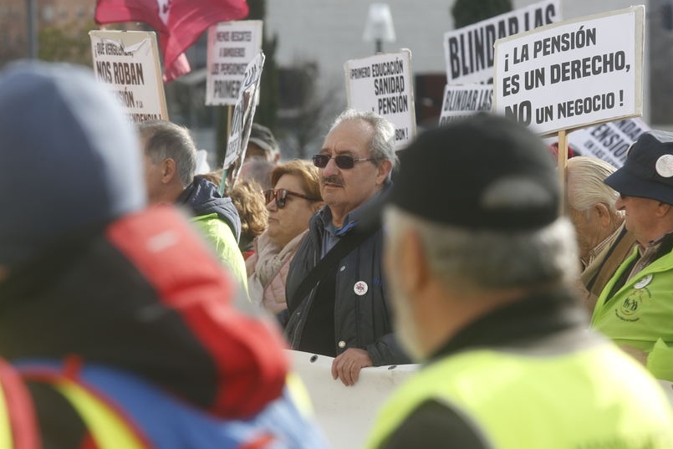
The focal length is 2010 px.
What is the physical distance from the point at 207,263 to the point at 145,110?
11774 mm

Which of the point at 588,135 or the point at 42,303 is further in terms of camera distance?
the point at 588,135

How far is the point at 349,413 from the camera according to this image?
886 cm

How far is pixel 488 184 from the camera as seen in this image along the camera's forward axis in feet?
10.2

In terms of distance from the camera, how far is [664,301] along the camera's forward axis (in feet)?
25.5

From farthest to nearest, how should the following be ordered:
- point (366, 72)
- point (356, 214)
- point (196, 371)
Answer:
point (366, 72) → point (356, 214) → point (196, 371)

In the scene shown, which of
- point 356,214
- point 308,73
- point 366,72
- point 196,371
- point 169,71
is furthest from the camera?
point 308,73

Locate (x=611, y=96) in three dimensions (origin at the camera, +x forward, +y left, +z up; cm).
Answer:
(1032, -141, 66)

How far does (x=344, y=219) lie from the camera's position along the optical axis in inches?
362

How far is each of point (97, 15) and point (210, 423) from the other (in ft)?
46.4

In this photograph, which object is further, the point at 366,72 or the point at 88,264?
the point at 366,72

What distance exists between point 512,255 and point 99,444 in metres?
0.89

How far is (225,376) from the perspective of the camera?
8.37ft

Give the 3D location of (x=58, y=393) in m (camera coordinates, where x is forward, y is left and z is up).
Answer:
(2.55, 0.35, -0.21)

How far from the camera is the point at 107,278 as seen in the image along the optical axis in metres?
2.61

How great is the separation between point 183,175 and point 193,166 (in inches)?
6.9

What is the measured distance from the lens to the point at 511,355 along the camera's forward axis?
308cm

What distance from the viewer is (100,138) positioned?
9.09 feet

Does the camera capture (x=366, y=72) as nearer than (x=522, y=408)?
No

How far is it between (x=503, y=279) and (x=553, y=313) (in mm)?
108

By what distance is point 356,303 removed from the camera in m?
8.58

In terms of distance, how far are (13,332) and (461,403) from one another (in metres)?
0.64

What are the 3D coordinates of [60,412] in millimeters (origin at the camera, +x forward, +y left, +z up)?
(2529, 347, -236)
